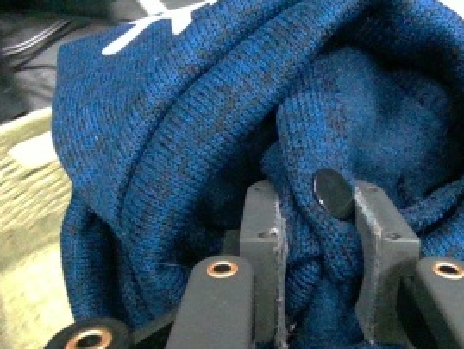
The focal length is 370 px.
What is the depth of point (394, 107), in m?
0.099
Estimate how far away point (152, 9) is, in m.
1.682
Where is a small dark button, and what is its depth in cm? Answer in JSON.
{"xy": [332, 187], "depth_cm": 8.9}
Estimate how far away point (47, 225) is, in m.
0.346
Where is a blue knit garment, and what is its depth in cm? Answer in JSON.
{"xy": [323, 73], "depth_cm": 9.0}
